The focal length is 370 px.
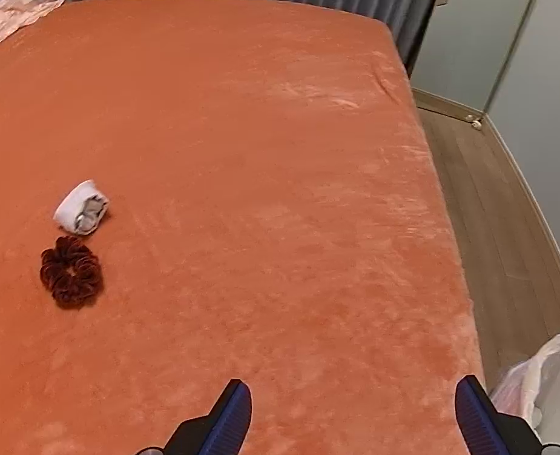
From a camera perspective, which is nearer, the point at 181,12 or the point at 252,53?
the point at 252,53

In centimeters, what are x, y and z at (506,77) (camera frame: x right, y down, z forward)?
(117.0, -87.4, 164.8)

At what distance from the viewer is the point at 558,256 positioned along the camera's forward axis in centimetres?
111.6

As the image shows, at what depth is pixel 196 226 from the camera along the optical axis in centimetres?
43.2

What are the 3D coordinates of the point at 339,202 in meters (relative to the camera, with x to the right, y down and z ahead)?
(0.076, -0.033, 0.482)

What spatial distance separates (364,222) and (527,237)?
118.6 centimetres

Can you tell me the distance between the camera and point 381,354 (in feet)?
1.10

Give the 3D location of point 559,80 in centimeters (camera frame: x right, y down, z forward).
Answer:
(115.9, -70.9, 120.6)

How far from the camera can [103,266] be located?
1.249 ft

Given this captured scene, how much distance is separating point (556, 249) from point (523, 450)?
1455 millimetres

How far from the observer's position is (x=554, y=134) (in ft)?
4.03

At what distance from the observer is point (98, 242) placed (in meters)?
0.40

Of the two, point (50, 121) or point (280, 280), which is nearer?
point (280, 280)

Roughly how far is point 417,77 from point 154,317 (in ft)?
6.42

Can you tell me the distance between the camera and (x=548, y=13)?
4.140ft

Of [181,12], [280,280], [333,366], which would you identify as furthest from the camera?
[181,12]

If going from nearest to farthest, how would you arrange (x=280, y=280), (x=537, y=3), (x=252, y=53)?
(x=280, y=280), (x=252, y=53), (x=537, y=3)

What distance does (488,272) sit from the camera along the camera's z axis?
1102mm

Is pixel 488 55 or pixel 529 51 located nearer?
pixel 529 51

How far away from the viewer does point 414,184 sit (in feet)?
1.76

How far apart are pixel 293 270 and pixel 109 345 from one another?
0.679ft

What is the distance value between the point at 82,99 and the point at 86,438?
61.3 cm

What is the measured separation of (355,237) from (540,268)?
1.14 metres
